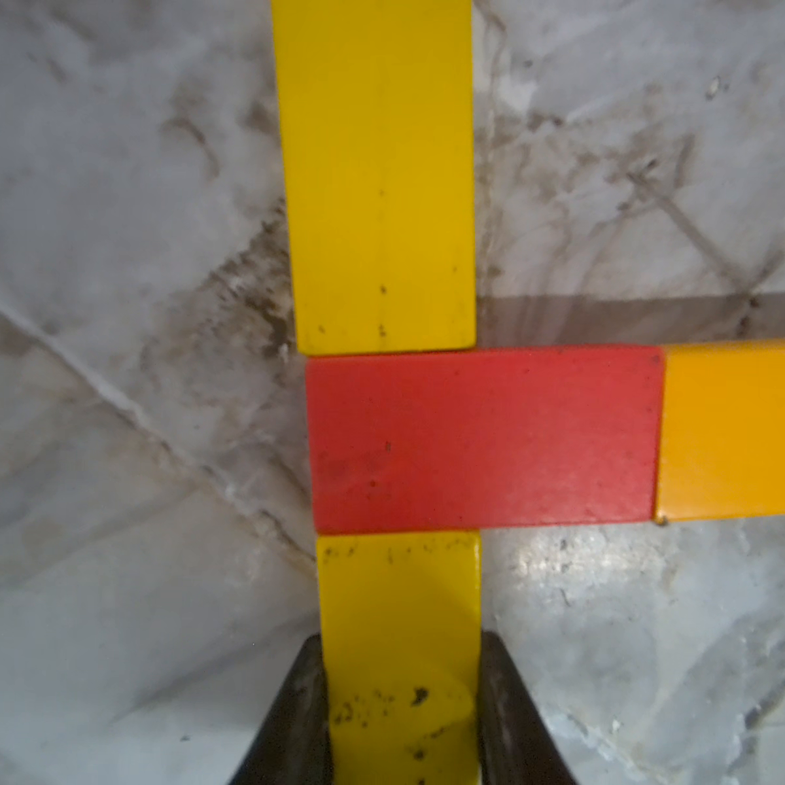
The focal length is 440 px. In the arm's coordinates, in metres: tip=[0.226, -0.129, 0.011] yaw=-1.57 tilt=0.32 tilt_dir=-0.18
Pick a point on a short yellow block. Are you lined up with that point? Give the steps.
Short yellow block: pixel (401, 584)
Where the gripper would land: (404, 658)
Gap right in the image ~ -0.001 m
Gap up in the image ~ 0.022 m
Image right, in the arm's axes = (cos(yaw), sin(yaw)) = (cos(-1.57), sin(-1.57)) = (0.001, -1.000)
Image up, in the arm's axes = (-sin(yaw), cos(yaw)) = (1.000, 0.001)
Move = gap right * image right + gap up * image up = -0.001 * (0.001, -1.000) + 0.022 * (1.000, 0.001) = (0.022, 0.001) m
Goal = tip + move = (0.226, -0.129) + (0.022, 0.001) = (0.248, -0.128) m
Distance to move = sqrt(0.022**2 + 0.001**2) = 0.022 m
Lined up (within 0.02 m)? 0.022 >= 0.02, so no
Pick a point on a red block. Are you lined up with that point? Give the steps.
Red block: pixel (501, 437)
Where the gripper would land: (404, 658)
Gap right in the image ~ 0.017 m
Gap up in the image ~ 0.048 m
Image right, in the arm's axes = (cos(yaw), sin(yaw)) = (cos(-1.57), sin(-1.57)) = (0.001, -1.000)
Image up, in the arm's axes = (-sin(yaw), cos(yaw)) = (1.000, 0.001)
Move = gap right * image right + gap up * image up = 0.017 * (0.001, -1.000) + 0.048 * (1.000, 0.001) = (0.048, -0.017) m
Goal = tip + move = (0.226, -0.129) + (0.048, -0.017) = (0.274, -0.146) m
Distance to move = sqrt(0.048**2 + (-0.017)**2) = 0.051 m
Lined up (within 0.02 m)? 0.051 >= 0.02, so no
